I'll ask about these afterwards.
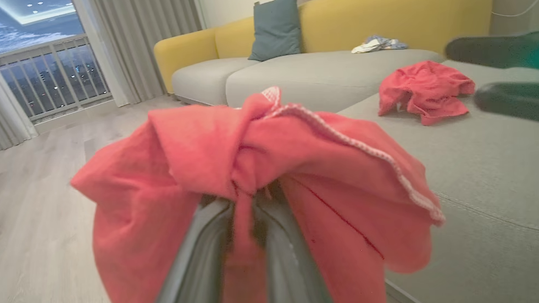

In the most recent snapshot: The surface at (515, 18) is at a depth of 1.2 metres.
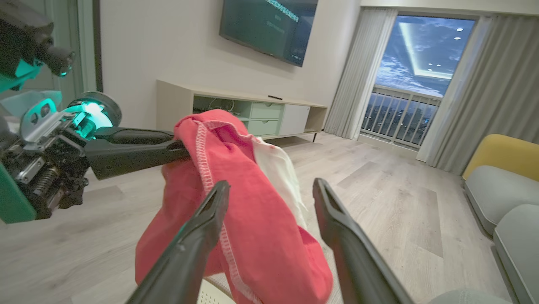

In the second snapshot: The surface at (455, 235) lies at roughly 1.3 metres from the camera.
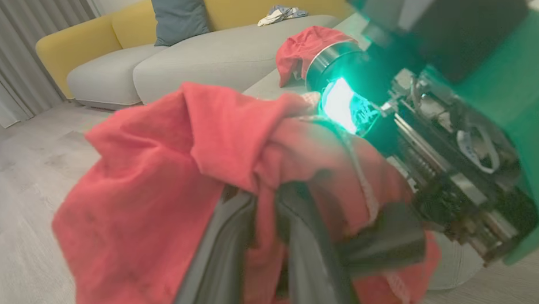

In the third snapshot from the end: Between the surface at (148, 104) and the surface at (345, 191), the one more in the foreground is the surface at (345, 191).
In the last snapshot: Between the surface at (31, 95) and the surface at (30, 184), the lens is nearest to the surface at (30, 184).
